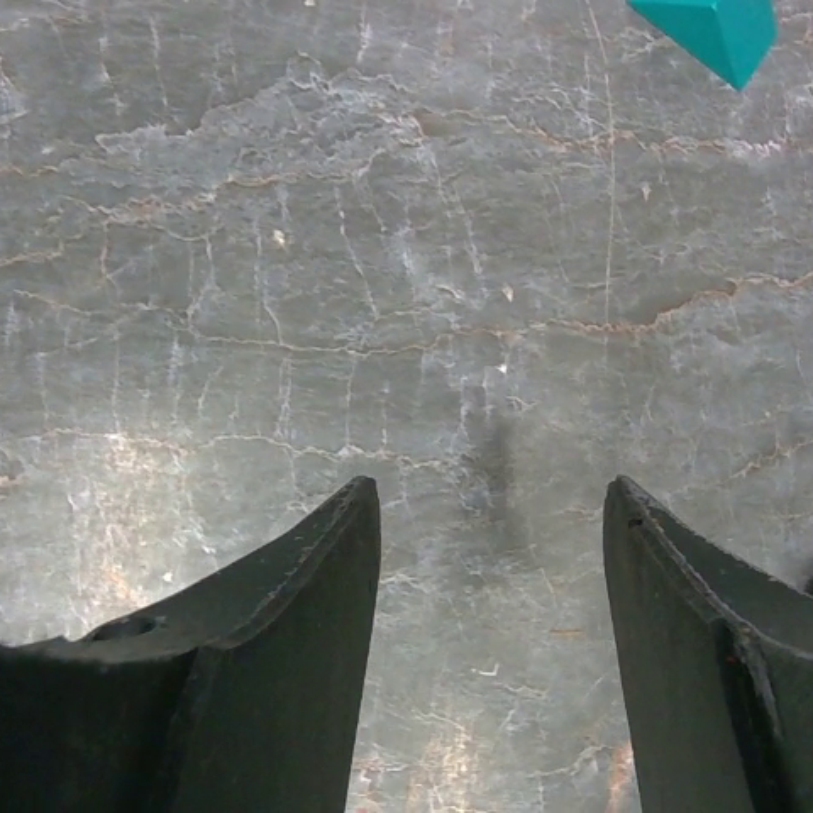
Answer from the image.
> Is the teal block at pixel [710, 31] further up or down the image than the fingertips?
Up
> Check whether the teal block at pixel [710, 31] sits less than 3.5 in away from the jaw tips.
No
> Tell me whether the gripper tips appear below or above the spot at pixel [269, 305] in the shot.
Below
